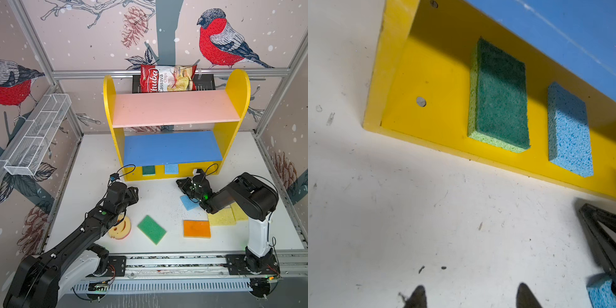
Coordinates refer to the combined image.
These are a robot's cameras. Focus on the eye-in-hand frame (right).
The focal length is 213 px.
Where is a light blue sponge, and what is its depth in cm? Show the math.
Location: (569, 132)
Edges: (564, 89), (571, 172)
Span in pixels = √((571 − 564)² + (172 − 89)²) = 83 px
Physical span ≈ 11.9 cm
Distance = focal length × physical span / span in pixels = 213 × 11.9 / 83 = 30.5 cm
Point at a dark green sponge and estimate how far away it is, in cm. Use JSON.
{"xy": [499, 95], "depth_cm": 23.5}
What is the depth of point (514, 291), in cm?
21.4
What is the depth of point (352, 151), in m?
0.17
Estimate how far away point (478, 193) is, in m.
0.22
